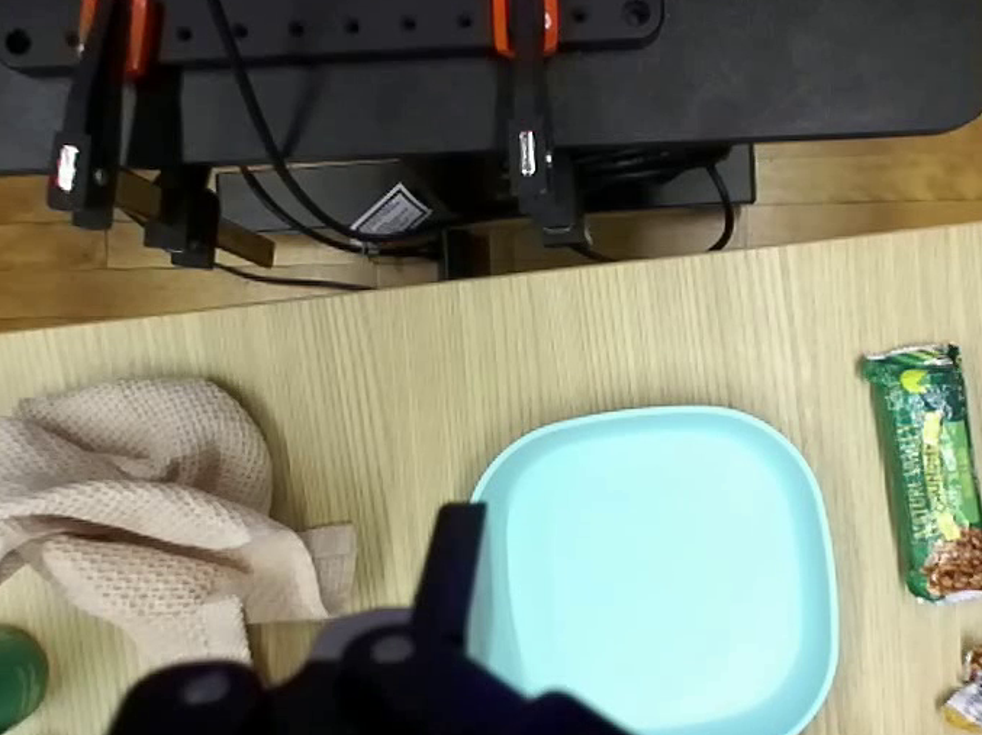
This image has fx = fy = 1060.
How long would the green granola bar at 918,386 be if I held it up to a ruler (inches)? Just the number. Answer: 5.1
I'm wondering whether the green granola bar at 918,386 is less wide than 4 inches. Answer: yes
How far does the turquoise plate at 654,608 sit from the green granola bar at 918,386 (inches)? Just the number. Answer: 7.0
Can you tell how far the turquoise plate at 654,608 is from the camera (inches)? Just the number. Answer: 22.1
